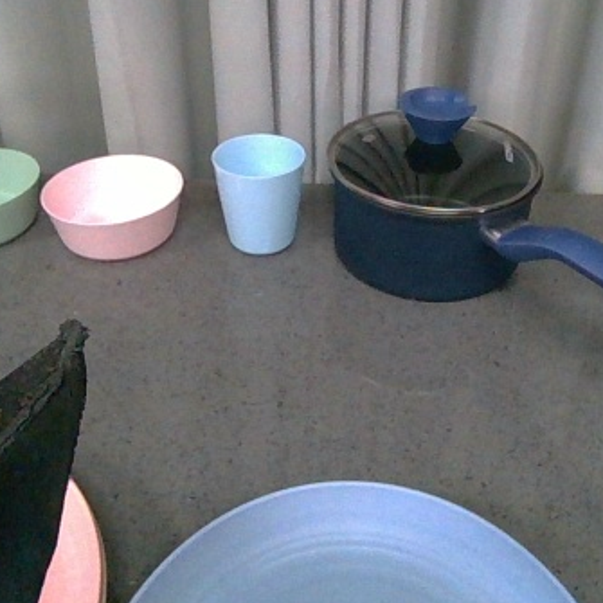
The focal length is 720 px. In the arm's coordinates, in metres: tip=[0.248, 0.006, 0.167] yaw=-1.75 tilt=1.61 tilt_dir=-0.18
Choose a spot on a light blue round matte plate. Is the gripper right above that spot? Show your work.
Light blue round matte plate: pixel (357, 555)
Where the gripper would land: below the image
Error right in the image ≈ 0.002 m
Error up in the image ≈ 0.156 m
Image right, in the arm's axes = (cos(yaw), sin(yaw)) = (cos(-1.75), sin(-1.75)) = (-0.178, -0.984)
Image up, in the arm's axes = (-sin(yaw), cos(yaw)) = (0.984, -0.178)
Move = error right × image right + error up × image up = 0.002 × (-0.178, -0.984) + 0.156 × (0.984, -0.178) = (0.153, -0.030) m
Goal = tip + move = (0.248, 0.006) + (0.153, -0.030) = (0.401, -0.024) m
Length of the move = √(0.153² + (-0.030)²) = 0.156 m
Lined up (within 0.02 m)? 0.156 ≥ 0.02, so no
